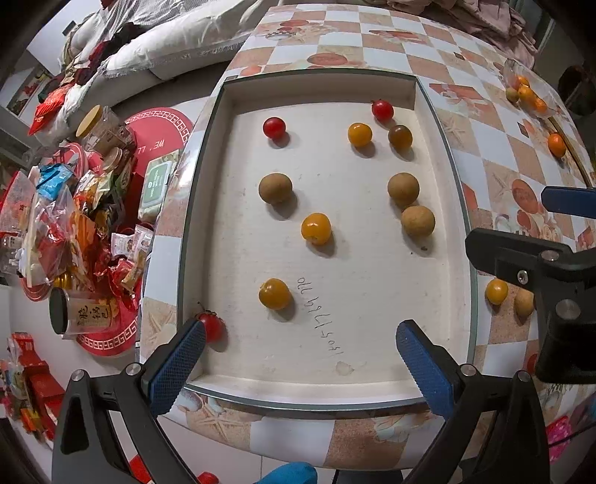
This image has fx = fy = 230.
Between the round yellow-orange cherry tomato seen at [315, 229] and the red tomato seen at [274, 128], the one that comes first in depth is the round yellow-orange cherry tomato.
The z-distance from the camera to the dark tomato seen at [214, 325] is 6 inches.
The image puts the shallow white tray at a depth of 6 inches.
